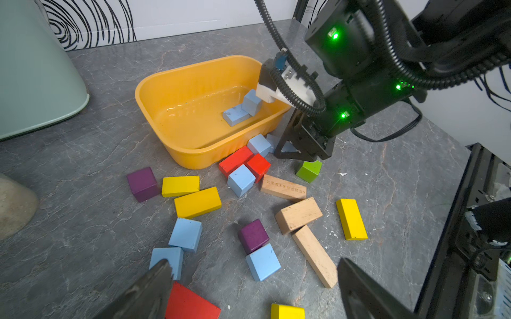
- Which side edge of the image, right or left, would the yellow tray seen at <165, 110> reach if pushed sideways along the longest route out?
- Right
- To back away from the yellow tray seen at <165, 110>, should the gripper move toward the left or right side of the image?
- Right
